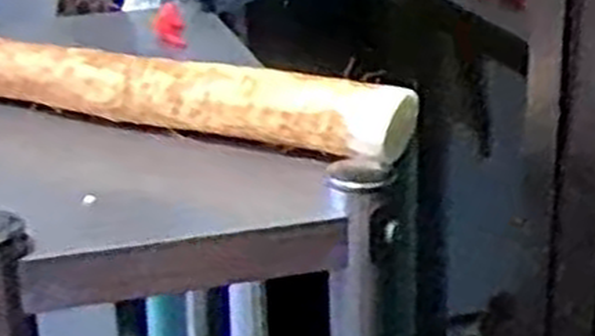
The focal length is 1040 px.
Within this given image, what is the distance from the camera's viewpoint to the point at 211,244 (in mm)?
454

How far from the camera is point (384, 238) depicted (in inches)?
18.58

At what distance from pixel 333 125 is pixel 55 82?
168 millimetres

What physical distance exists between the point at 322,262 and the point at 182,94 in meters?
0.120

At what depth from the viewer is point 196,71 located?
0.538 meters

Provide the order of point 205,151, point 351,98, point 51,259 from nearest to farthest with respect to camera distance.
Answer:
1. point 51,259
2. point 351,98
3. point 205,151

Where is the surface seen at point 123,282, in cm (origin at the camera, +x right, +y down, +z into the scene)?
(-7.4, 4.9, 44.7)

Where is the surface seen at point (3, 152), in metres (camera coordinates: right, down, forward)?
(-0.171, -0.009, 0.612)

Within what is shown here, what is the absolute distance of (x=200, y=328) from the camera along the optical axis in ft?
2.869

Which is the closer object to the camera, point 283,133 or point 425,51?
point 283,133

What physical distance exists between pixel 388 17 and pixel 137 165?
1.167 feet

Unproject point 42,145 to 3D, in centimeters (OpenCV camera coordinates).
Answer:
(-14.5, -1.3, 59.5)

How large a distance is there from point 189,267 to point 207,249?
0.012m

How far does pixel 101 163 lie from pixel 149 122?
53mm

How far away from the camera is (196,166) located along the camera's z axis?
0.559m

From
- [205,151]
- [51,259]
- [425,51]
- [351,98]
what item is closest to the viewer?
[51,259]

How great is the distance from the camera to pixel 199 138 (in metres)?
0.541

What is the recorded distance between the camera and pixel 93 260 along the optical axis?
43.5 centimetres

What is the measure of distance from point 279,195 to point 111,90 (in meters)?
0.106

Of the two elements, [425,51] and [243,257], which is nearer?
[243,257]

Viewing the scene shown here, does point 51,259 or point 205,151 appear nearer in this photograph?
point 51,259

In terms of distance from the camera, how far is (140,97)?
540 mm

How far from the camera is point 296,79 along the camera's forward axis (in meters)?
0.515
